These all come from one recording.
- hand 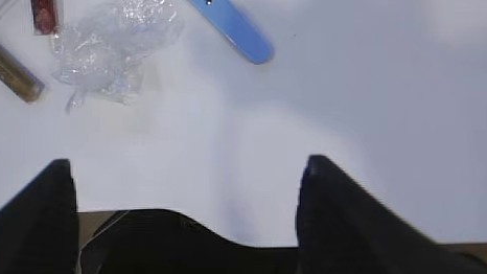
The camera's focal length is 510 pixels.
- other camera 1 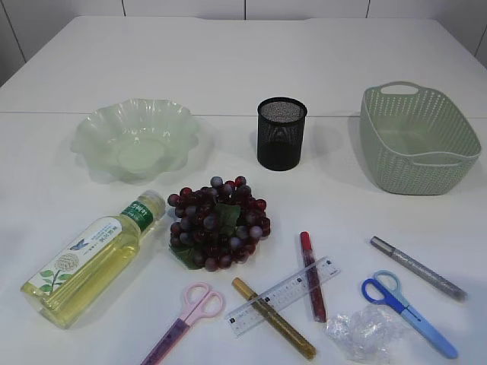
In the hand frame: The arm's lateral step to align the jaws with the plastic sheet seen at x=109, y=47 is 0.044 metres to the left.
